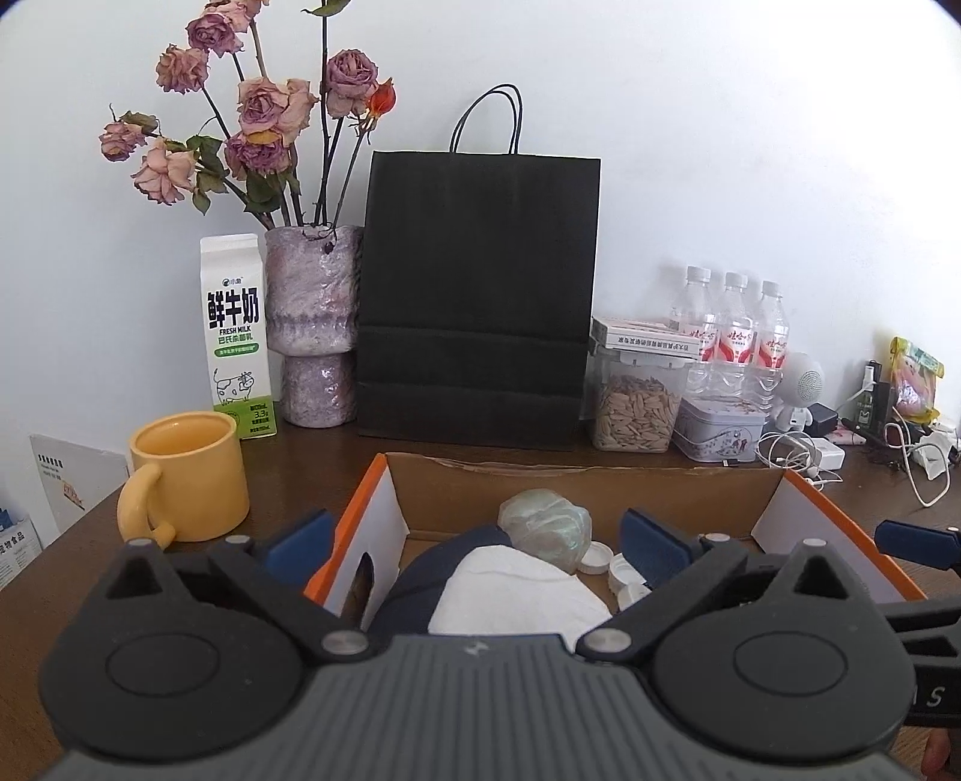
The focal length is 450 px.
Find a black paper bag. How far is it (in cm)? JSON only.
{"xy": [478, 295], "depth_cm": 47.4}
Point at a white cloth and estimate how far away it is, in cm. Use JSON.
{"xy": [517, 592], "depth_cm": 17.6}
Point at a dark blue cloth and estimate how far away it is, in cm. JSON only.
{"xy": [433, 577], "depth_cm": 20.8}
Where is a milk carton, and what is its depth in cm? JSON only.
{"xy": [238, 337], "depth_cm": 44.0}
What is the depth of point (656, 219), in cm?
53.8
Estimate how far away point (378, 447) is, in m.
0.492
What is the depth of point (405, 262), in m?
0.469
